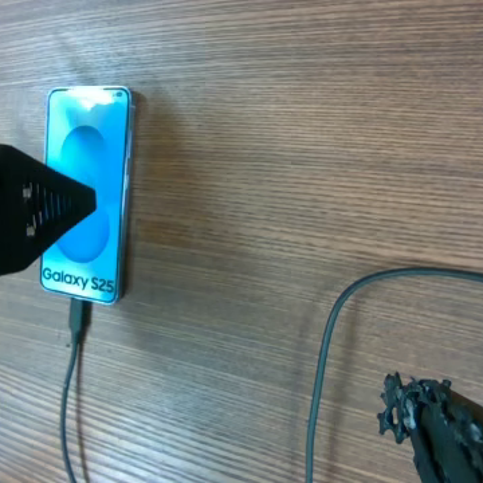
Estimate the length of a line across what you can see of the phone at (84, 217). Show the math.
Physical size ≈ 14.6 cm
Endpoints: (81, 299), (91, 87)
Apparent size = sqrt((91 - 81)^2 + (299 - 87)^2) = 212 px
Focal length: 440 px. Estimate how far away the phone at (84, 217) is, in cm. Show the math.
Depth = focal length * physical size / apparent size = 440 * 14.6 / 212 = 30.3 cm
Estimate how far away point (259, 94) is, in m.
0.26
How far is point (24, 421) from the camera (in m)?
0.35
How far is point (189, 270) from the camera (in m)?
0.28
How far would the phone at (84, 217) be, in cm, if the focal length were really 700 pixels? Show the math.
Depth = focal length * physical size / apparent size = 700 * 14.6 / 212 = 48.2 cm
